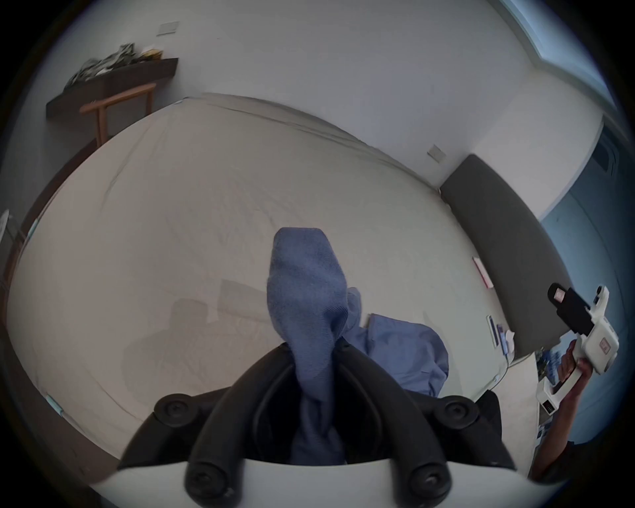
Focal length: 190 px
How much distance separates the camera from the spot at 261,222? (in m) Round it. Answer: 0.36 m
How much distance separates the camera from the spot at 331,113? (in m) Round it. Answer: 0.99 m
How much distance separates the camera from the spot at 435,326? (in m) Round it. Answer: 0.41 m
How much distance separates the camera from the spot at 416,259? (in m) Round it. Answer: 0.54 m
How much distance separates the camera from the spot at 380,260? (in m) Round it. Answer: 0.45 m
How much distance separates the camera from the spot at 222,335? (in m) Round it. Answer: 0.22 m
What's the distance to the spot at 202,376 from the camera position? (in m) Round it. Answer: 0.18 m
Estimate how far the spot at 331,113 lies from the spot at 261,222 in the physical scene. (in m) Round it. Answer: 1.08 m
